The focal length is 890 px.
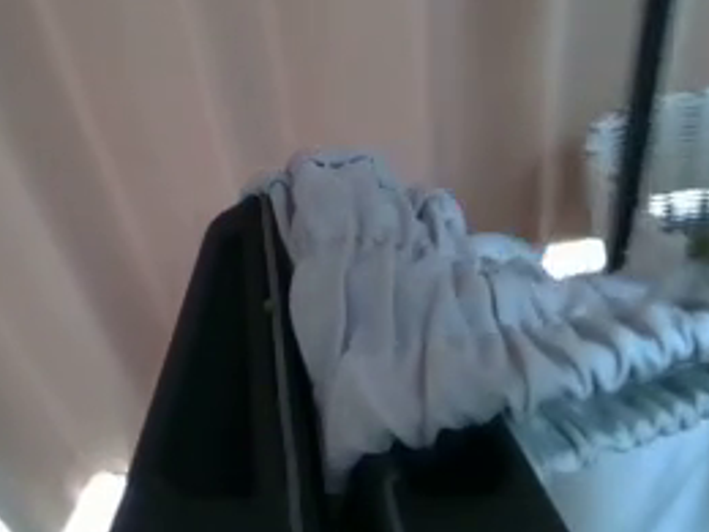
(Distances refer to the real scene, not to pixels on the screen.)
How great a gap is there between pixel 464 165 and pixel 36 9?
0.546 metres

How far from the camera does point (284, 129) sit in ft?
3.053

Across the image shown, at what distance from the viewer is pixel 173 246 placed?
36.54 inches

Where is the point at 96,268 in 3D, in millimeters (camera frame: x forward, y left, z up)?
(883, 261, -1)

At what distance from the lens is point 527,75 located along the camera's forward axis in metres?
1.046

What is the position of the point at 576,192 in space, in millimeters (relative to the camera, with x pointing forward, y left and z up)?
(1219, -284, 98)

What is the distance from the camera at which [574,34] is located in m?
1.046

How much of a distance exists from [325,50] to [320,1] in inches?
2.15

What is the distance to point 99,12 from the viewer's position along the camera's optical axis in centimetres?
72.8

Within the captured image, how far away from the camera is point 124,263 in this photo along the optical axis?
36.23 inches

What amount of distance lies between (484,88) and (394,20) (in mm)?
187

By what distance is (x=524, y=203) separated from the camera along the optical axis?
1188 millimetres

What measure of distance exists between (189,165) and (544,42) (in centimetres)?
42.8

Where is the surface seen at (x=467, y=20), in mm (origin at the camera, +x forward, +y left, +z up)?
(953, -114, 256)

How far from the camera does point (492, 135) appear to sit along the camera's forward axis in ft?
3.550

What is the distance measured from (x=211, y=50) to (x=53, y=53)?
137 millimetres

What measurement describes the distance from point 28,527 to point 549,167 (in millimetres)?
782

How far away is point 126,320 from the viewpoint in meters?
0.957
